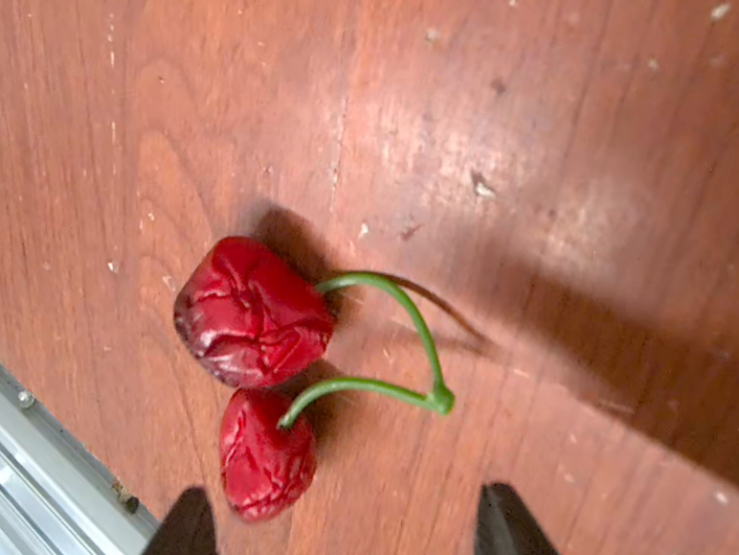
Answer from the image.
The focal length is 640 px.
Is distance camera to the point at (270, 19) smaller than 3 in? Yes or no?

No.

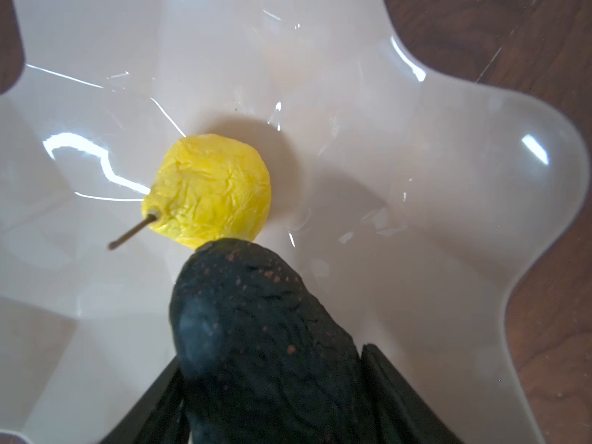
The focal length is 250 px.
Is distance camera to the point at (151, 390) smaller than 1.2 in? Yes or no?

No.

